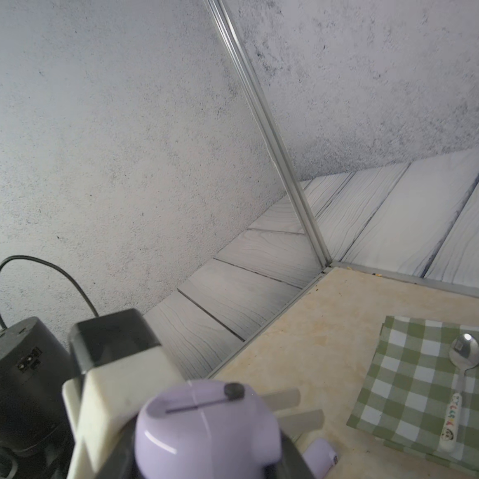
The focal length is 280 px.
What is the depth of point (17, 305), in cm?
58.3
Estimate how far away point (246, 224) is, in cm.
75.9
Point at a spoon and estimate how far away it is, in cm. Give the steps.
Location: (465, 356)
Edge pixels: (455, 446), (468, 333)
Size in pixels = √((468 − 455)² + (446 − 333)²) = 114 px
Actual size ≈ 15.9 cm
Distance from the camera = focal length × actual size / size in pixels = 280 × 15.9 / 114 = 39.1 cm
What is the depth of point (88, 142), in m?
0.587
